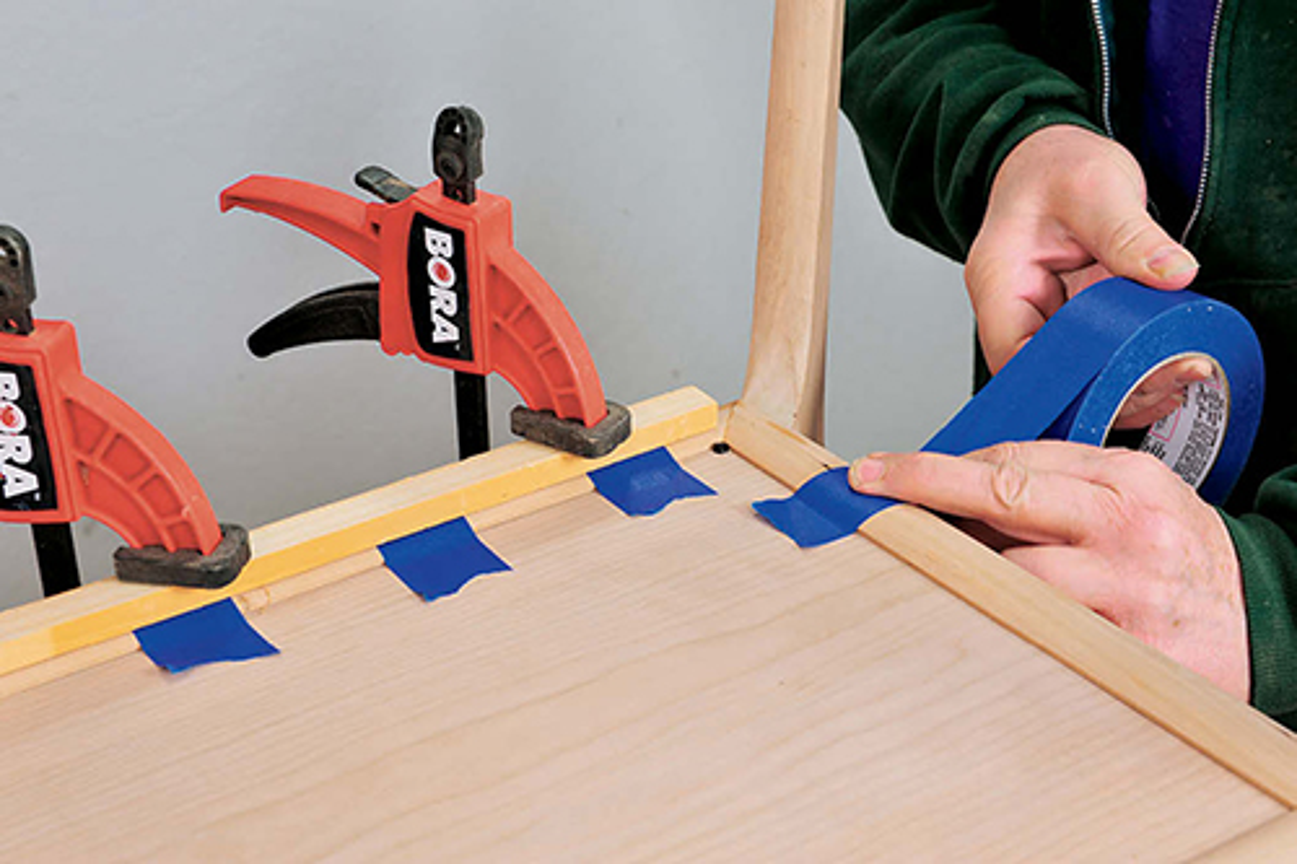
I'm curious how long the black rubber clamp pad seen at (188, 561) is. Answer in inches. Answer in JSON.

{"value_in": 2.2}

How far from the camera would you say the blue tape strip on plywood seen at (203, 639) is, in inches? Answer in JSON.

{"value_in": 31.0}

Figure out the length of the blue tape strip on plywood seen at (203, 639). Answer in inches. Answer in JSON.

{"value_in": 2.2}

